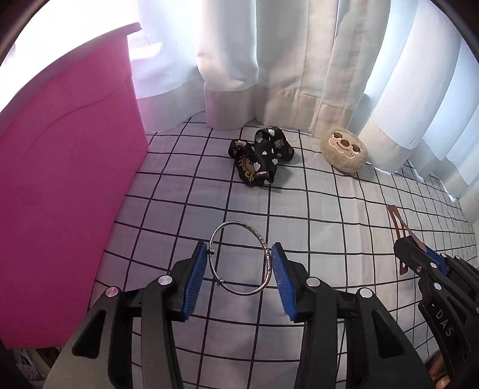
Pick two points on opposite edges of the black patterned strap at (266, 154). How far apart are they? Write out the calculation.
Actual span ≈ 7.5 cm
Opposite edges: (236, 169), (289, 144)
Apparent span = √((289 − 236)² + (169 − 144)²) = 59 px
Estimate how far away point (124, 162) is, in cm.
18.9
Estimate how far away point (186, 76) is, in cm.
23.9
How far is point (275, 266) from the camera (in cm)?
11.1
